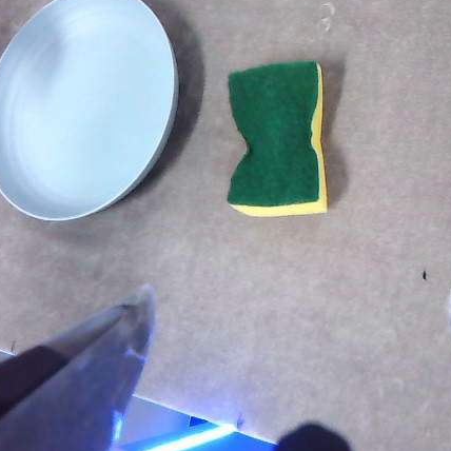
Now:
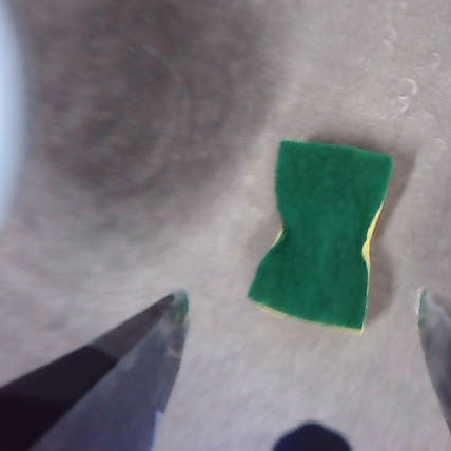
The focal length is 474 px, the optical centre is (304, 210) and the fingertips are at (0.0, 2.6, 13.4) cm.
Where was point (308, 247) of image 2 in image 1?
[265, 149]
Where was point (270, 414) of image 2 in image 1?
[272, 297]
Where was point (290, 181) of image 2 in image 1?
[241, 104]
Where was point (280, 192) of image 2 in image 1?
[237, 115]
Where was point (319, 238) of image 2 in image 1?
[271, 139]
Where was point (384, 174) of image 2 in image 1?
[312, 76]
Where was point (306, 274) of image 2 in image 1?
[267, 169]
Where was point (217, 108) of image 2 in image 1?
[181, 72]
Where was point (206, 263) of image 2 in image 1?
[198, 196]
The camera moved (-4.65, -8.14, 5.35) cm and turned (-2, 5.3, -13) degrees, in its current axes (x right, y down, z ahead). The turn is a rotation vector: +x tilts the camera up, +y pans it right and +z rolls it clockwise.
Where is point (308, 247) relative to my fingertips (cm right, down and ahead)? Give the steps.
Same point in image 1: (265, 149)
Lens distortion: small
With the camera's turn undone = (265, 149) rotated by (2, -5.3, 13) degrees = (237, 119)
Disparity in y = 119 - 247 = -128 px
Pixels from centre = 119 - 210 = -91 px
Depth = (focal length * move down - pixels from centre * move ahead) / disparity = (474 * (-8.14) - (-91) * 5.35) / (-128) = (-3858.36 - (-486.85)) / (-128) = -3371.51 / (-128) = 26.3 cm
Right of the camera = (x - centre x) * depth / focal length = (308 - 304) * 26.3 / 474 = 0.2 cm
Down from the camera = (y - centre y) * depth / focal length = (247 - 210) * 26.3 / 474 = 2.1 cm
Offset = (right, down, depth) - fingertips = (0.2, 2.1, 26.3) - (0.0, 2.6, 13.4) = (0.2, -0.5, 12.9) cm
Would the fingertips close on that exact spot? no
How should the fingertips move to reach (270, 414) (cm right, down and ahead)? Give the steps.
Same point in image 1: (272, 297)
Lens distortion: small
With the camera's turn undone = (272, 297) rotated by (2, -5.3, 13) degrees = (211, 267)
Disparity in y = 267 - 414 = -147 px
Pixels from centre = 267 - 210 = 57 px
Depth = (focal length * move down - pixels from centre * move ahead) / disparity = (474 * (-8.14) - 57 * 5.35) / (-147) = (-3858.36 - 304.95) / (-147) = -4163.31 / (-147) = 28.3 cm
Right of the camera = (x - centre x) * depth / focal length = (270 - 304) * 28.3 / 474 = -2.0 cm
Down from the camera = (y - centre y) * depth / focal length = (414 - 210) * 28.3 / 474 = 12.2 cm
Offset = (right, down, depth) - fingertips = (-2.0, 12.2, 28.3) - (0.0, 2.6, 13.4) = (-2.0, 9.6, 14.9) cm
Would the fingertips close on that exact spot? no
